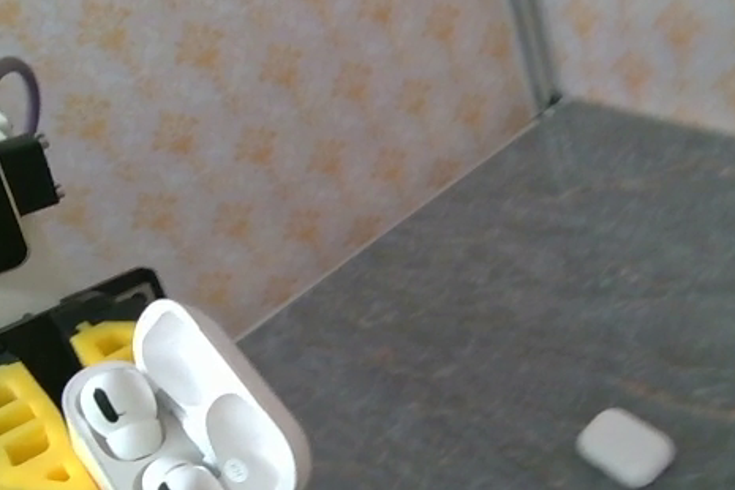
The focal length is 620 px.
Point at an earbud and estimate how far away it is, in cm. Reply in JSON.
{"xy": [116, 399], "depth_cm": 14.0}
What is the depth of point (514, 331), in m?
0.577
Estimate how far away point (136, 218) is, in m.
0.707
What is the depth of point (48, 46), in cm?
59.5
